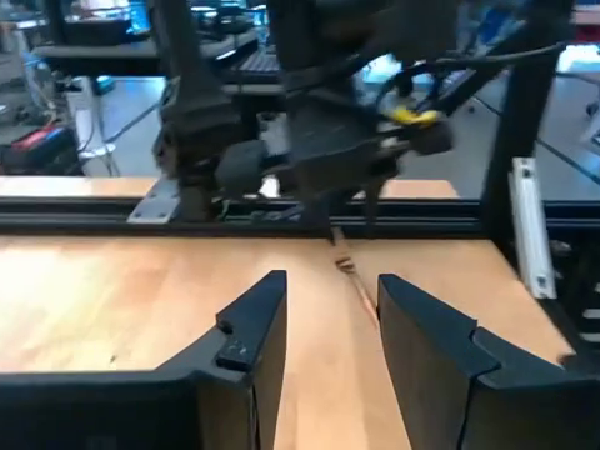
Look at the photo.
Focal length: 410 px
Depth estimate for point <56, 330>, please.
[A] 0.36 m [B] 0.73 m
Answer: [A]
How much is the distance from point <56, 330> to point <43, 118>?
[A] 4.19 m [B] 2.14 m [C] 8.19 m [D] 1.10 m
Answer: [A]
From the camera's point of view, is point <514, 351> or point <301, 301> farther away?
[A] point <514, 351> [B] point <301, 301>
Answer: [B]
